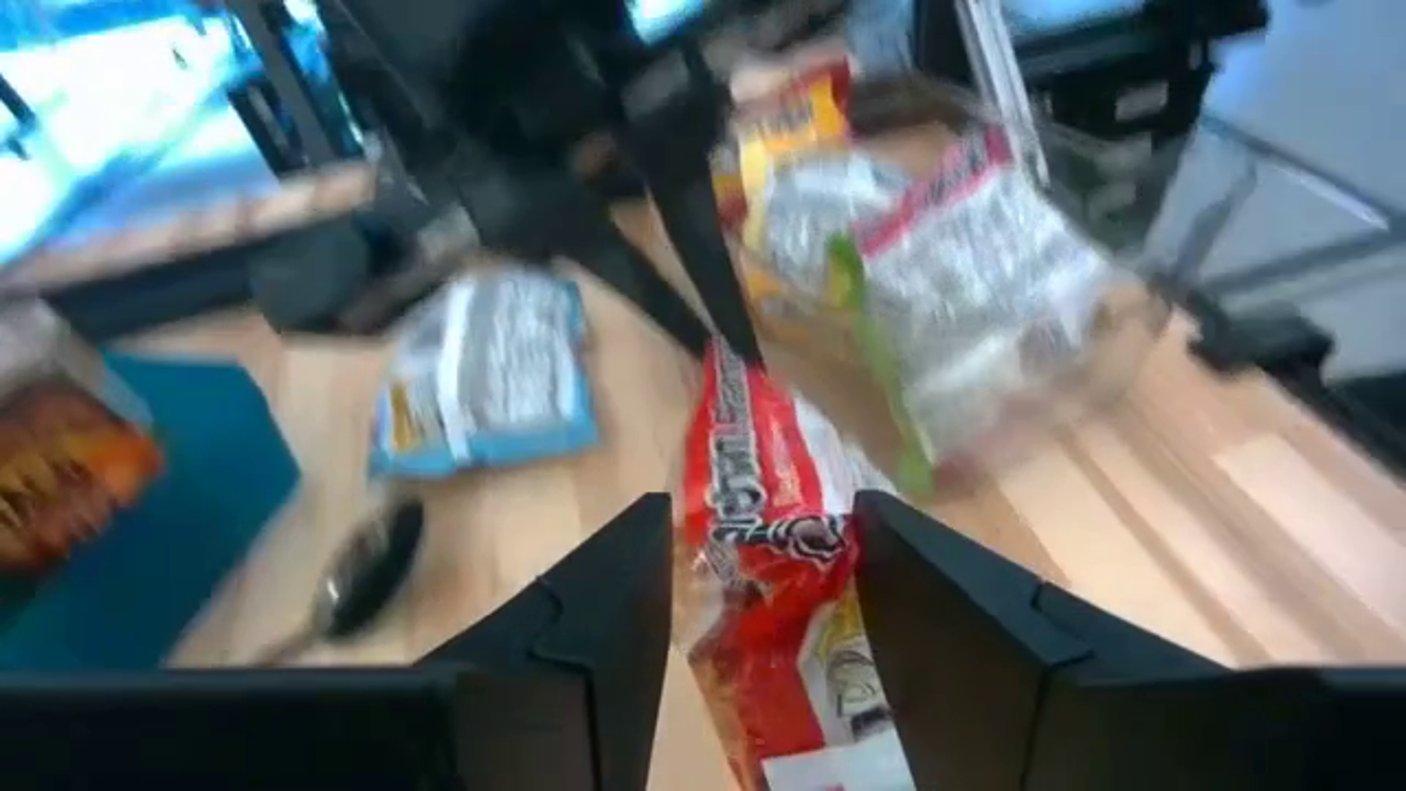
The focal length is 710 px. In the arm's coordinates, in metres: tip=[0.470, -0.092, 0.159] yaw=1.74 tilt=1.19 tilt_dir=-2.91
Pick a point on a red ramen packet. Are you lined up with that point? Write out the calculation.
Red ramen packet: at (770, 625)
Spot straight below the gripper: (773, 526)
Offset right in the image ~ -0.002 m
Offset up in the image ~ -0.012 m
Image right, in the arm's axes = (cos(yaw), sin(yaw)) = (cos(1.74), sin(1.74)) = (-0.168, 0.986)
Image up, in the arm's axes = (-sin(yaw), cos(yaw)) = (-0.986, -0.168)
Move = offset right * image right + offset up * image up = -0.002 * (-0.168, 0.986) + (-0.012) * (-0.986, -0.168) = (0.012, 0.000) m
Target = tip + move = (0.470, -0.092) + (0.012, 0.000) = (0.482, -0.092) m
Length of the move = sqrt(0.012**2 + 0.000**2) = 0.012 m
Lined up (within 0.02 m)? 0.012 < 0.02, so yes
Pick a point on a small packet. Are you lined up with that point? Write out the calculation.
Small packet: at (486, 394)
Spot straight below the gripper: (773, 526)
Offset right in the image ~ -0.138 m
Offset up in the image ~ 0.186 m
Image right, in the arm's axes = (cos(yaw), sin(yaw)) = (cos(1.74), sin(1.74)) = (-0.168, 0.986)
Image up, in the arm's axes = (-sin(yaw), cos(yaw)) = (-0.986, -0.168)
Move = offset right * image right + offset up * image up = -0.138 * (-0.168, 0.986) + 0.186 * (-0.986, -0.168) = (-0.160, -0.167) m
Target = tip + move = (0.470, -0.092) + (-0.160, -0.167) = (0.310, -0.259) m
Length of the move = sqrt((-0.160)**2 + (-0.167)**2) = 0.231 m
Lined up (within 0.02 m)? 0.231 >= 0.02, so no
